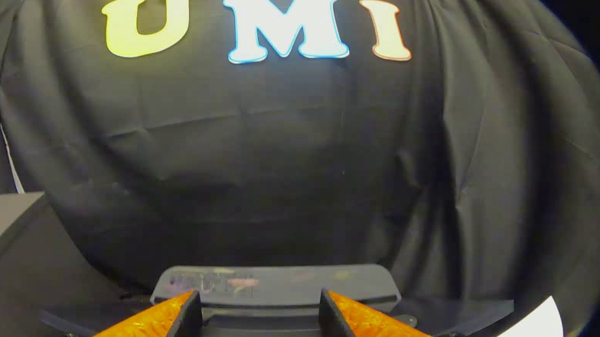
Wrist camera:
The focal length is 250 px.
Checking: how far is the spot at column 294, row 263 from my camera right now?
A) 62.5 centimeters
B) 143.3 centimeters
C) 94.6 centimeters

C

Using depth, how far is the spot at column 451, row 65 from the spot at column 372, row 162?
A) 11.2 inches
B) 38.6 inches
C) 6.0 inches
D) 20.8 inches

D

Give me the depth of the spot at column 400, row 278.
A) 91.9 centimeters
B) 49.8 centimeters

A

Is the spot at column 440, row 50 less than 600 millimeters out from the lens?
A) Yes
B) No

B

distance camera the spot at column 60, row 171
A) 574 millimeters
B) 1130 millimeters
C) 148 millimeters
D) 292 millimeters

A

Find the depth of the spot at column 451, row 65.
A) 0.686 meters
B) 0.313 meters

A

